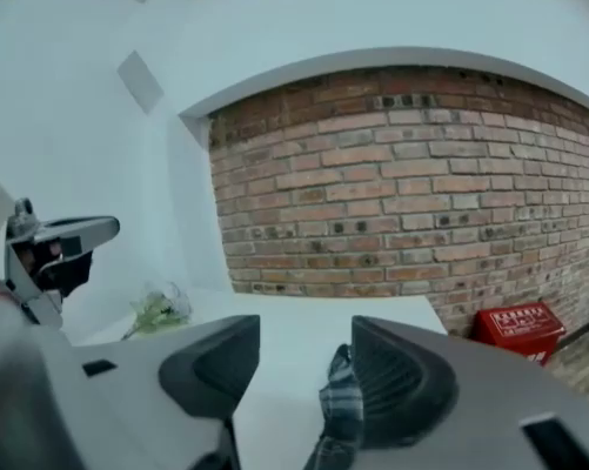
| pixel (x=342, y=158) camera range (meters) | 0.56 |
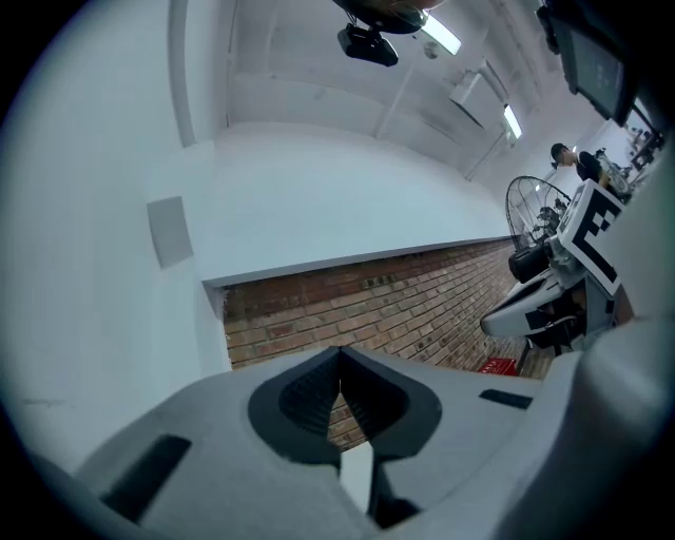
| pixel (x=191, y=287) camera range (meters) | 0.42 |
